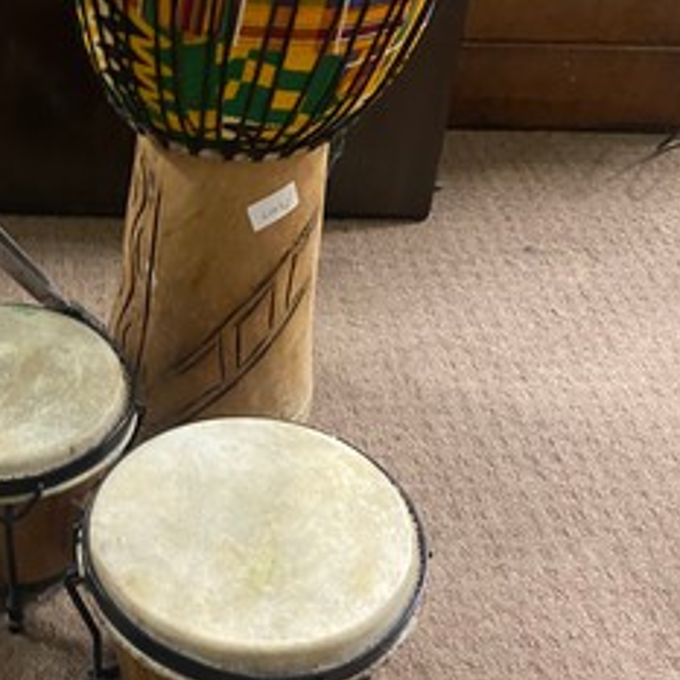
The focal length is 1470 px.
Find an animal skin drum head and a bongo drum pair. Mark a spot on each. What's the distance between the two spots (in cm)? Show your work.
Animal skin drum head: at (255, 547), depth ~ 86.7 cm
Bongo drum pair: at (144, 529), depth ~ 87.7 cm
Offset in the image plane ~ 6.6 cm
Depth offset = 87.7 - 86.7 = 1.0 cm
Distance = sqrt(offset in the image plane**2 + depth offset**2) = sqrt(6.6**2 + 1.0**2) = 6.7 cm
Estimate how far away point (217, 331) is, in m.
1.12
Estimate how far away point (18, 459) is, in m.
0.94
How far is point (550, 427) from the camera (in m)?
1.27
